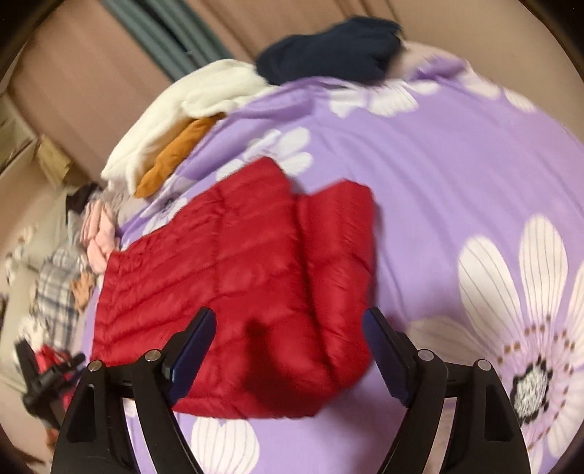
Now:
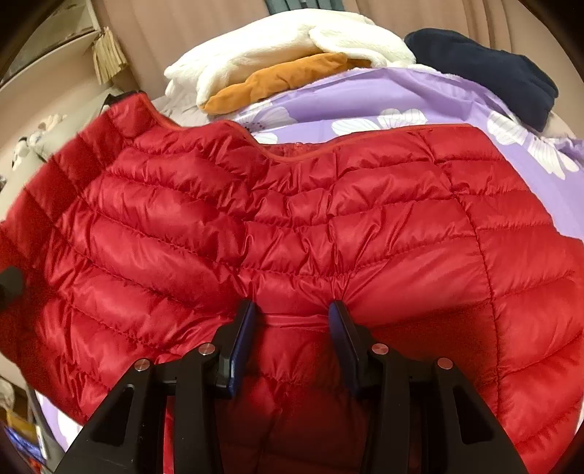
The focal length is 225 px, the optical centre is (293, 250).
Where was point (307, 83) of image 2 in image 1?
[192, 149]
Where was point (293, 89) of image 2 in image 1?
[185, 158]
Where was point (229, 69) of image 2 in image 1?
[141, 160]
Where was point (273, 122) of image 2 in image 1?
[183, 188]
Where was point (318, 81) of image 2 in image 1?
[197, 145]
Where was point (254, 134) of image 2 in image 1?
[175, 201]
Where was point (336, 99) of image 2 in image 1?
[212, 154]
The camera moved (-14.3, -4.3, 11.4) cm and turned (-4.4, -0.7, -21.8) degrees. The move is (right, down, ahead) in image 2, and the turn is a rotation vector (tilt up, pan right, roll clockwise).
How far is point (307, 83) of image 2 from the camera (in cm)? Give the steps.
In image 1: (192, 149)
Lens distortion: too large to triangulate
Depth by eye ≈ 30.7 cm
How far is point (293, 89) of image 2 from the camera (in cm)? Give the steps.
In image 1: (185, 158)
Lens distortion: too large to triangulate
Depth by eye ≈ 31.9 cm
